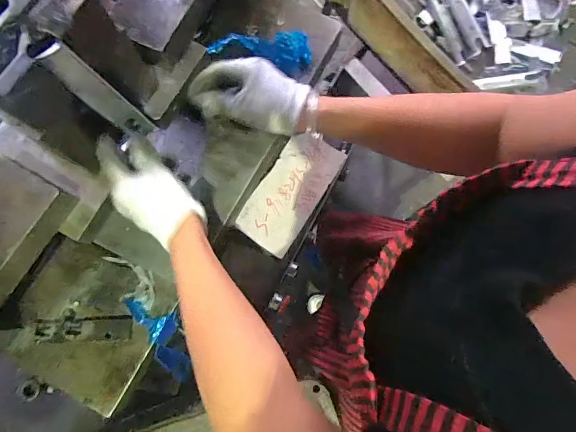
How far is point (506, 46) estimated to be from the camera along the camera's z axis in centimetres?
72.1

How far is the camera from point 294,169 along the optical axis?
59.3 centimetres

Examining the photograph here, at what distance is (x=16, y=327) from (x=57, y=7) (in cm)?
36.9

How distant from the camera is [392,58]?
0.701 meters

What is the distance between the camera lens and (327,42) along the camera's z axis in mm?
539

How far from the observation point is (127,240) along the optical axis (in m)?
0.441

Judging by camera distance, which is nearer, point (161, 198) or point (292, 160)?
point (161, 198)

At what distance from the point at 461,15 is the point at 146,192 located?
27.37 inches

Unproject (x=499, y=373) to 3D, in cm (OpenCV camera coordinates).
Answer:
(9.1, 6.8, 15.9)

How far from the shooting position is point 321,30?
550 millimetres

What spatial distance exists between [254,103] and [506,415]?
31.1cm

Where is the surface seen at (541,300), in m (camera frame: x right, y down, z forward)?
(0.115, 0.039, 0.169)

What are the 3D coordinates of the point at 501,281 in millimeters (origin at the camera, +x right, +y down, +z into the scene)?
(110, 34, 190)

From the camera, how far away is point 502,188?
23.7 centimetres

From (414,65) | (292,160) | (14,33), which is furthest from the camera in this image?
(414,65)

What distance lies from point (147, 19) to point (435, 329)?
0.450 m

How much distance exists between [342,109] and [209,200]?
0.217 meters

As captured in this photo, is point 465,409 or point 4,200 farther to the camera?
point 4,200

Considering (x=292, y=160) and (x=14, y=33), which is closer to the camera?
(x=14, y=33)

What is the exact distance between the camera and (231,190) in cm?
49.7

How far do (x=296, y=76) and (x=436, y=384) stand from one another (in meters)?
0.451

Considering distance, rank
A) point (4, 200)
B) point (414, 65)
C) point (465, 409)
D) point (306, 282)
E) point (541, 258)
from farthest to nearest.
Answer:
point (306, 282)
point (414, 65)
point (4, 200)
point (541, 258)
point (465, 409)

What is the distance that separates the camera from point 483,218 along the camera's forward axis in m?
0.228
